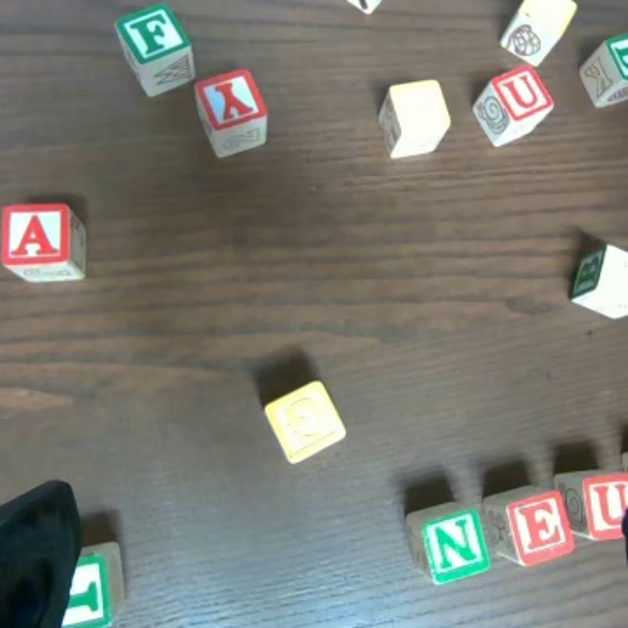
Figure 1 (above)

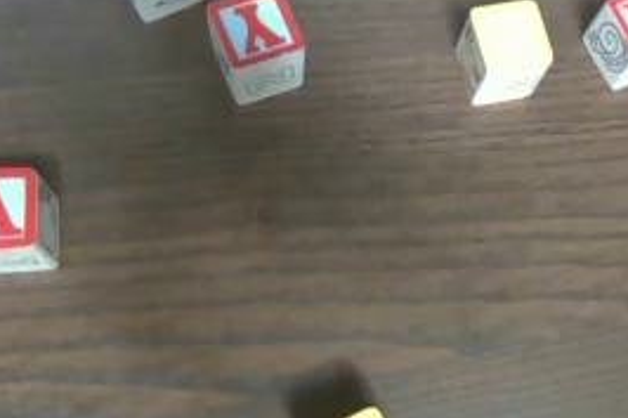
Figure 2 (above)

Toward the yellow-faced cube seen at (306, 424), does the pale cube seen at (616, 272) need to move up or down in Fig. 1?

down

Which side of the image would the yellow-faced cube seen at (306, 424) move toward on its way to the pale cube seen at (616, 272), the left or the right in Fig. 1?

right

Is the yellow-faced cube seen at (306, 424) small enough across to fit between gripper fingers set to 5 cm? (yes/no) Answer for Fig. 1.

yes

